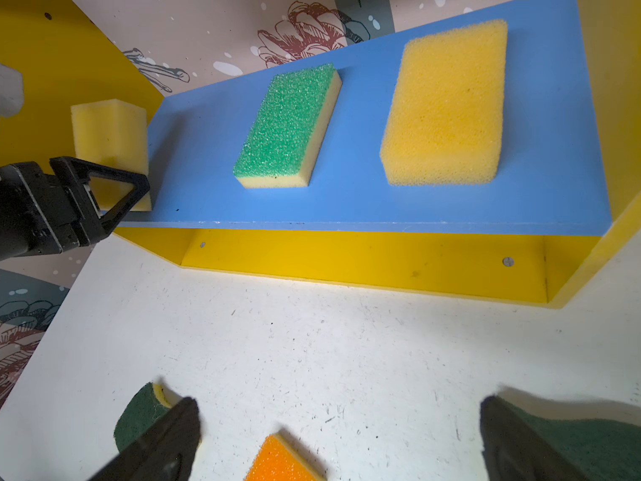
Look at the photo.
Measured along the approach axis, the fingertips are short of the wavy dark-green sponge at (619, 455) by 4.8cm.
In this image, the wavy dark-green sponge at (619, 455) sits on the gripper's right.
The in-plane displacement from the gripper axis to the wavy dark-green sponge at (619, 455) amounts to 19.0cm to the right and 11.6cm down.
